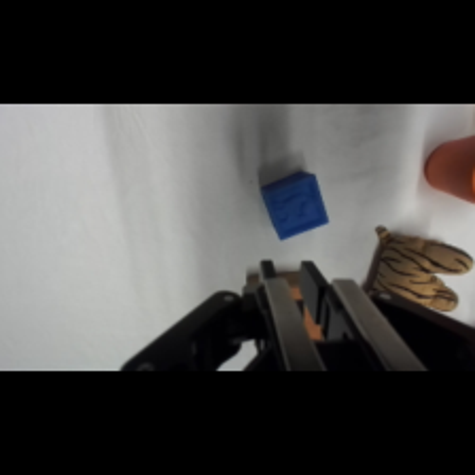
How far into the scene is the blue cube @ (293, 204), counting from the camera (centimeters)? 26.4 cm
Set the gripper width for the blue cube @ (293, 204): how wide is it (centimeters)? 5.5 cm
